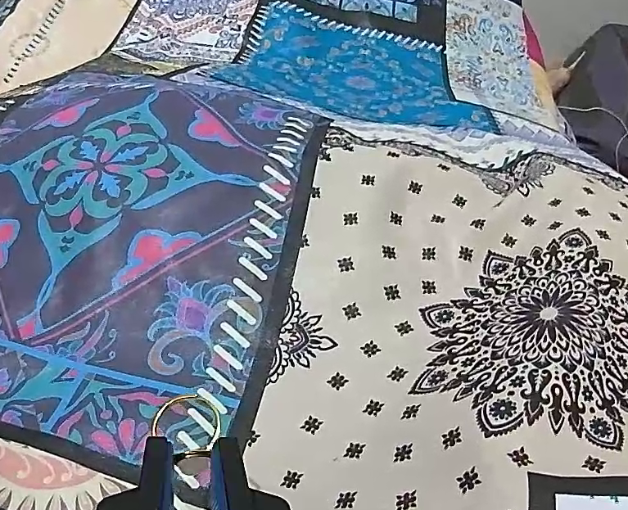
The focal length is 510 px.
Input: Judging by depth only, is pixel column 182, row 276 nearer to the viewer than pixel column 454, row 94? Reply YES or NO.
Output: YES
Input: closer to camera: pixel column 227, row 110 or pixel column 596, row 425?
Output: pixel column 596, row 425
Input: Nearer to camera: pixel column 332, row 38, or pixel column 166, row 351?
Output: pixel column 166, row 351
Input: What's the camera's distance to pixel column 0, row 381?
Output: 172 mm
